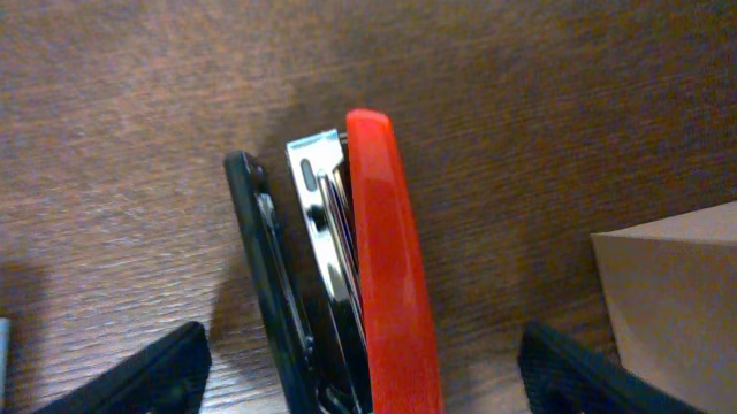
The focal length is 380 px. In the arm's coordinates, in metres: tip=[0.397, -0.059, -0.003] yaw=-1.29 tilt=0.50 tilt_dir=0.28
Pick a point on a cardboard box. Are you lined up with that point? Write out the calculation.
Cardboard box: pixel (666, 259)
Going straight down, the gripper lands at: (366, 339)
Gap right in the picture: about 0.064 m
Gap up in the picture: about 0.023 m
Picture right, in the arm's axes = (cos(yaw), sin(yaw)) = (cos(-1.29), sin(-1.29)) = (0.277, -0.961)
Picture up, in the arm's axes = (-sin(yaw), cos(yaw)) = (0.961, 0.277)
Move = gap right * picture right + gap up * picture up = 0.064 * (0.277, -0.961) + 0.023 * (0.961, 0.277) = (0.040, -0.055) m
Goal = tip + move = (0.397, -0.059) + (0.040, -0.055) = (0.437, -0.114) m
Distance to move = sqrt(0.040^2 + (-0.055)^2) = 0.068 m
Lined up (within 0.02 m)? 0.068 >= 0.02, so no
